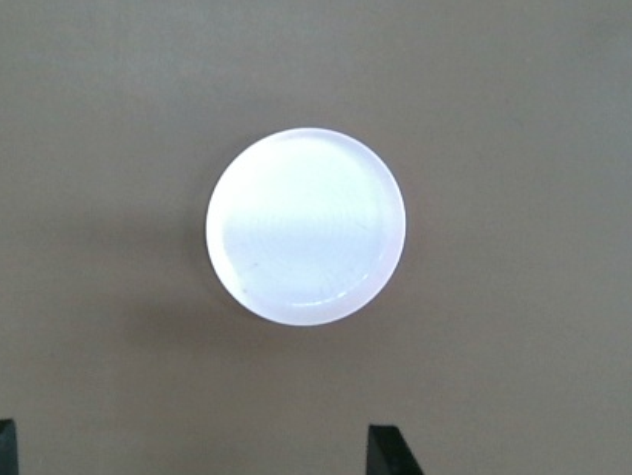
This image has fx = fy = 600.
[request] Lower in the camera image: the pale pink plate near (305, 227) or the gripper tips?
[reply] In the camera image, the gripper tips appear lower than the pale pink plate near (305, 227).
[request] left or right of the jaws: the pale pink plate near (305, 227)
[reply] The lateral correction needed for the pale pink plate near (305, 227) is to the right.
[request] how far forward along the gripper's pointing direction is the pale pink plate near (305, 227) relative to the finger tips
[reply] Moving straight along its axis, the tool tip reaches the level of the pale pink plate near (305, 227) after 409 mm.
